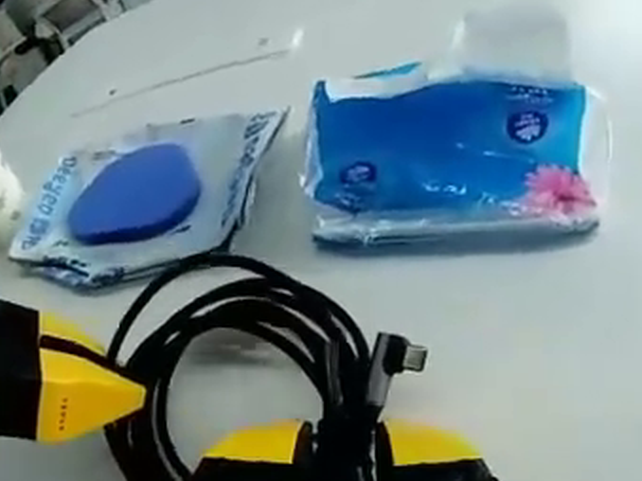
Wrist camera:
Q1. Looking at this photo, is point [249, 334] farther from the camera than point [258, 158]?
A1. No.

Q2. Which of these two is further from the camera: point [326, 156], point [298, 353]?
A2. Point [326, 156].

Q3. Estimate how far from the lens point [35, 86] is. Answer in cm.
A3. Roughly 69.2 centimeters.

